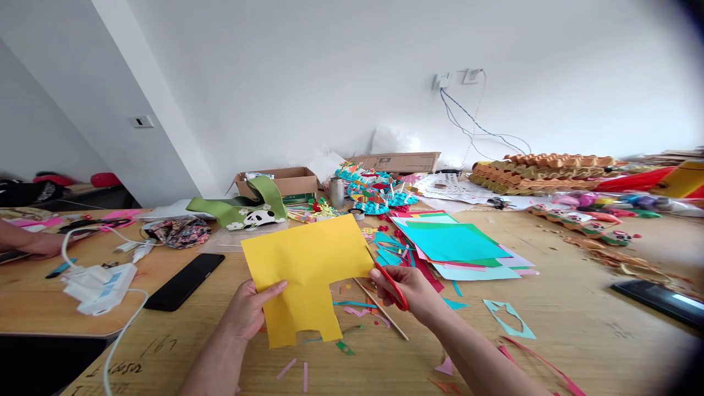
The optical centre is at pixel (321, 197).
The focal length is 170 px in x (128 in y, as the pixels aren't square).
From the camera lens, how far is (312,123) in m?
1.26

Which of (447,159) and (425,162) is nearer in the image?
(425,162)

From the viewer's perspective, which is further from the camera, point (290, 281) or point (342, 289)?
point (342, 289)

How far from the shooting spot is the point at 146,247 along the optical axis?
53.5 centimetres

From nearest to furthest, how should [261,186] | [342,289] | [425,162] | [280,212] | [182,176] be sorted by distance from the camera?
1. [342,289]
2. [261,186]
3. [280,212]
4. [425,162]
5. [182,176]

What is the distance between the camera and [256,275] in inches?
11.58

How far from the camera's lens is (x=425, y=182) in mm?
957

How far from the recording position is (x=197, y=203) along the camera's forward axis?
49.3 centimetres

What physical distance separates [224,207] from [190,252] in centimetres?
23.0

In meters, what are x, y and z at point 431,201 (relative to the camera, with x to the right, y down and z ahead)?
(0.488, 0.022, 0.762)

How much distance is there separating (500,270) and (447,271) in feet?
0.40

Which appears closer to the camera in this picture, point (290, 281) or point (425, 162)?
point (290, 281)

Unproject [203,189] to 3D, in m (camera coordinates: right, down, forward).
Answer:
(-0.852, -0.073, 1.248)

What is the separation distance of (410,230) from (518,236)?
326 millimetres

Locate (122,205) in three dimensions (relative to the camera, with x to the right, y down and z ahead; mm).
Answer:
(-1656, 93, 1430)

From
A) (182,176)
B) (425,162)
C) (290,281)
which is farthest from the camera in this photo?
(182,176)

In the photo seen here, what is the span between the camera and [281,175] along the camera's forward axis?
2.966ft

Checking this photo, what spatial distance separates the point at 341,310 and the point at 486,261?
14.95 inches

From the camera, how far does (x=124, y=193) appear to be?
4.578 feet

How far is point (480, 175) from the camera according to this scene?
0.93 meters

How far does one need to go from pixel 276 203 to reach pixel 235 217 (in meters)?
0.14

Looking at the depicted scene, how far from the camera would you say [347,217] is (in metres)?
0.32

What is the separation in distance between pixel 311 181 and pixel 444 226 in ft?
1.69
